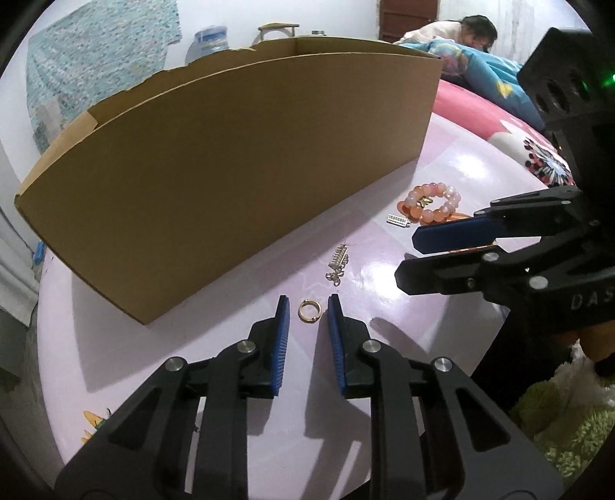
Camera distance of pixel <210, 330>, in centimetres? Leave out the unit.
12.0
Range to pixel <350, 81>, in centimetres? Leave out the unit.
10.0
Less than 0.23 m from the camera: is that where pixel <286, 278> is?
Yes
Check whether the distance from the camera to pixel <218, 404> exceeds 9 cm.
No
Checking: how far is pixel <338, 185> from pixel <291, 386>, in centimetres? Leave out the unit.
13.0
